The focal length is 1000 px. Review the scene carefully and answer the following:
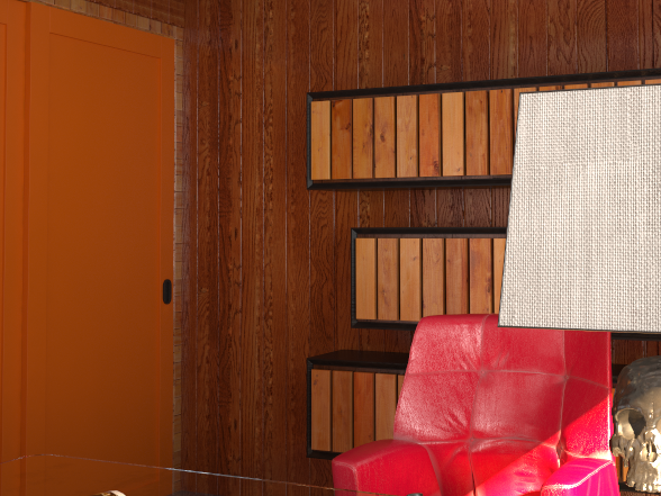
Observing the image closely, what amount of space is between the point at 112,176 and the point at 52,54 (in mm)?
578

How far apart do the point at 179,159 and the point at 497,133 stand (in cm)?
168

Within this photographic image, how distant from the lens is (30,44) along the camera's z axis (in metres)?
3.84

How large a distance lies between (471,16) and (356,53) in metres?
0.53

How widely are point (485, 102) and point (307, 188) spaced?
819 millimetres

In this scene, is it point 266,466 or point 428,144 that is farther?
point 266,466

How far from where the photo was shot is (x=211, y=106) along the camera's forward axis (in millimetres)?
4568

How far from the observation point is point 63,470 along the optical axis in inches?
96.8

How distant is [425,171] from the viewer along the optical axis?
3.71 meters

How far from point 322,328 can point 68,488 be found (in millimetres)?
2099

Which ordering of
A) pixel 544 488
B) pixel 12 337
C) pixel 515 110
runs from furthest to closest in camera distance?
pixel 12 337 → pixel 515 110 → pixel 544 488

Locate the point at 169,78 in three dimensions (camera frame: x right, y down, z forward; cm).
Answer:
(-73, -77, 456)

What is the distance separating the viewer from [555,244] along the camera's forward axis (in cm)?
112

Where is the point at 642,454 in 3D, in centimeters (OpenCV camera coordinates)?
(37, 24, 117)

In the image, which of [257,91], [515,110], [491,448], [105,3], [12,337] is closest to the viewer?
[491,448]

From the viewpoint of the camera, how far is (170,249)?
181 inches

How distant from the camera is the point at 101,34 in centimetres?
417

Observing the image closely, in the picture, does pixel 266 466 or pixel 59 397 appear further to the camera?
pixel 266 466

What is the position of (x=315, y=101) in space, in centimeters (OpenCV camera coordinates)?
(-6, -58, 394)

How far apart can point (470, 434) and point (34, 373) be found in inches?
73.9

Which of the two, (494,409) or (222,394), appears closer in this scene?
(494,409)

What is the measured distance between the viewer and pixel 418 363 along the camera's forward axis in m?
2.77

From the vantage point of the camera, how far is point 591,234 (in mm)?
1104
